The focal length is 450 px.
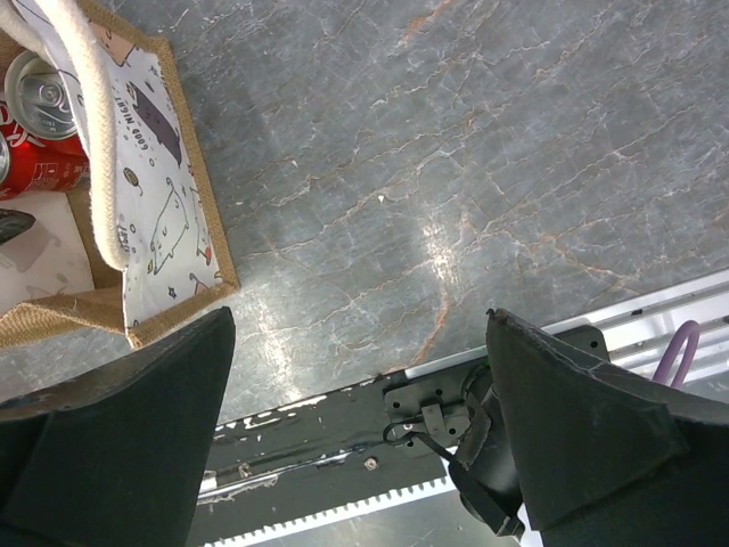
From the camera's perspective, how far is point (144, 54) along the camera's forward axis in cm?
34.6

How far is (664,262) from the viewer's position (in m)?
0.38

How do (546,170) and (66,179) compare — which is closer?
(66,179)

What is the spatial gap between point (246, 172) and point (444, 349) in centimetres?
23.3

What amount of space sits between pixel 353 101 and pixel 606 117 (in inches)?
8.19

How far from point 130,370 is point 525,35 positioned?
381 mm

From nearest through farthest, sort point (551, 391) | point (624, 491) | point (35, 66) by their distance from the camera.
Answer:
point (624, 491), point (551, 391), point (35, 66)

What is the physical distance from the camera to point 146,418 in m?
0.09

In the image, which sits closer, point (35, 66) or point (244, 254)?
point (35, 66)

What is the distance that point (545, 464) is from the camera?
103mm

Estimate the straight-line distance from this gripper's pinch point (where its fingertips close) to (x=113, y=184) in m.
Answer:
0.12

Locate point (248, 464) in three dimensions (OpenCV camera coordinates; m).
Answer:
(-0.111, 0.183, 0.426)

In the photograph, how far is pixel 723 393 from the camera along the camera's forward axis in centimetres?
39.6

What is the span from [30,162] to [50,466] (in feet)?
0.97

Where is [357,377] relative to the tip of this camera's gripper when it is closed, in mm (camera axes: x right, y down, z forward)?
(-5, 77, 259)

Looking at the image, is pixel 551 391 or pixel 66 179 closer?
pixel 551 391

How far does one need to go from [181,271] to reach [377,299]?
0.537 feet

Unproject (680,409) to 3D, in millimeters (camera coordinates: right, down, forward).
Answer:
(50, 21, 70)

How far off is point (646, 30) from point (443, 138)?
0.584 feet

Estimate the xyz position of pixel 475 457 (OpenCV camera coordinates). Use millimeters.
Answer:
(71, 116, 280)

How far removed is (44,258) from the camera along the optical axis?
1.138 ft

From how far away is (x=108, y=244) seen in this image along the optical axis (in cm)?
21.0

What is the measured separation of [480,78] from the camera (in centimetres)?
36.0

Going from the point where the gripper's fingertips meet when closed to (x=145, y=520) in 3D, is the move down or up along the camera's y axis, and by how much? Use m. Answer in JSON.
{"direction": "down", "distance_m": 0.033}

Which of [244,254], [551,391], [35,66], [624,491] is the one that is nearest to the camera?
[624,491]

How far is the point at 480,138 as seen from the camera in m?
0.37

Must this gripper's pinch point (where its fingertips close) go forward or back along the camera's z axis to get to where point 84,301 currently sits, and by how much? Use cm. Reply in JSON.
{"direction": "forward", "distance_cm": 11.6}
